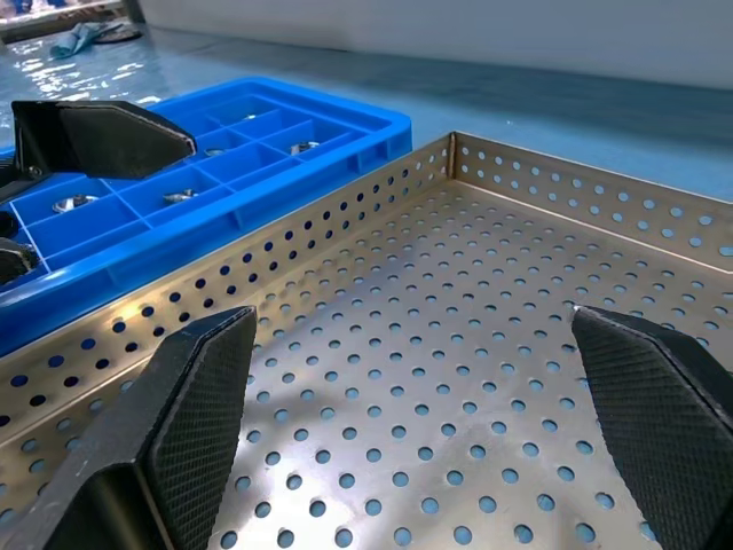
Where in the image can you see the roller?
(304, 148)

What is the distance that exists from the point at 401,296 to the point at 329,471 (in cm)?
11.1

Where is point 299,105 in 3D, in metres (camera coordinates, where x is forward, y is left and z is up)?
(0.411, 0.057, 0.154)

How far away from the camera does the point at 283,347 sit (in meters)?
0.236

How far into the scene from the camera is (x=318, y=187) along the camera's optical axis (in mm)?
290

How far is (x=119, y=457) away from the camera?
5.6cm

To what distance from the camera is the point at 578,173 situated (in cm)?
27.9

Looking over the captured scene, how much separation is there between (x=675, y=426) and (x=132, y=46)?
3.717 ft

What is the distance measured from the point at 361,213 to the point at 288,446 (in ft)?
0.572

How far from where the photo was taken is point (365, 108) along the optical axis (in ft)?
1.159

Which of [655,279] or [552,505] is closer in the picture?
[552,505]

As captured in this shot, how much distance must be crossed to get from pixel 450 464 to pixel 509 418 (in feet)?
0.110

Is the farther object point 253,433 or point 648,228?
point 648,228

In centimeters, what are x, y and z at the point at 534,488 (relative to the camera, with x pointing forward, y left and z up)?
(16.7, -6.4, -7.9)

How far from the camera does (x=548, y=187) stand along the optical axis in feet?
0.989

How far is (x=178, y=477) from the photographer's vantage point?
6.3cm

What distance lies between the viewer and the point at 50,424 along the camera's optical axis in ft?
0.696

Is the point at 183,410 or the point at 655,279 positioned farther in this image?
the point at 655,279
